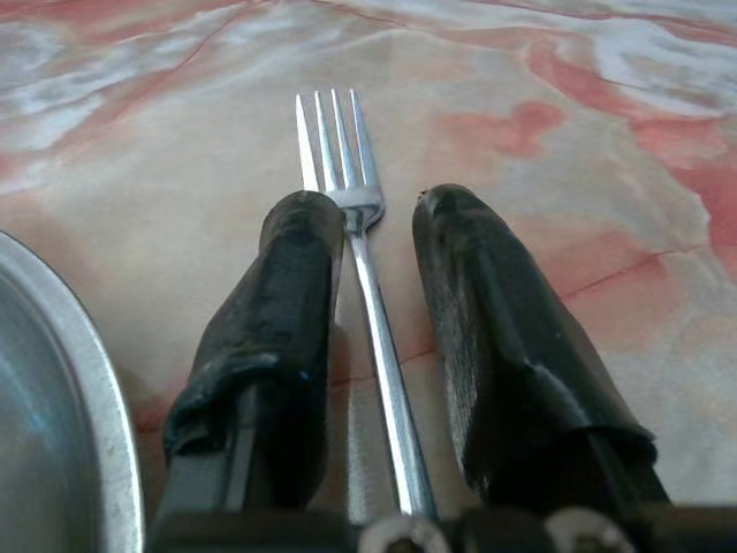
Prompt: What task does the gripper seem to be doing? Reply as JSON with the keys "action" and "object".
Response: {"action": "pick up", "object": "fork"}

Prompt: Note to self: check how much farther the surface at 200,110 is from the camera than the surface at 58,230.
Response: 40 millimeters

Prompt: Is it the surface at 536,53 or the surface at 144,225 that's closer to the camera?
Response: the surface at 144,225

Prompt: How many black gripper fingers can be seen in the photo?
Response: There are two black gripper fingers.

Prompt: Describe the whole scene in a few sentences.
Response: Two black gripper fingers reach over a silver metal fork lying on a surface with a marbled cream, white and red pattern. Part of a round metal dish or plate shows at the left edge.

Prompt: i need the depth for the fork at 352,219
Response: 127 millimeters

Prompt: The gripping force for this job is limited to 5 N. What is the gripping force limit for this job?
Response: 5 N

